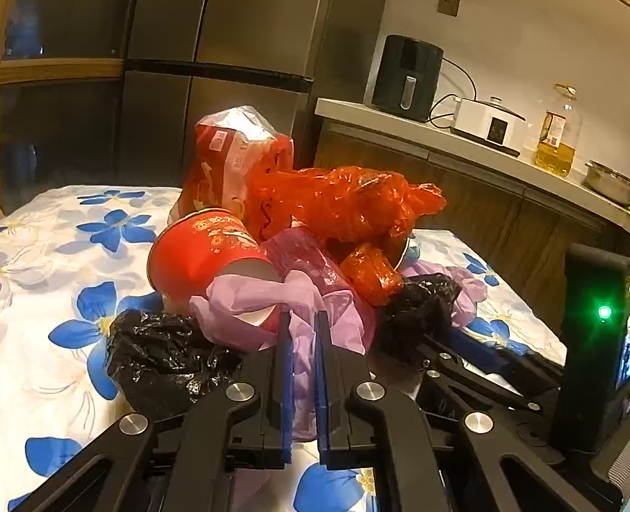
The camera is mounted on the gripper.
depth at pixel (x=384, y=96) = 111.5 cm.
pixel (x=406, y=176)-pixel (x=79, y=368) closer to camera = Pixel (x=79, y=368).
Euclidean distance pixel (x=77, y=153) to pixel (x=216, y=436) = 134.2 cm.
pixel (x=216, y=436) camera depth = 6.2 cm.
pixel (x=143, y=99) depth from viewpoint = 97.2 cm.
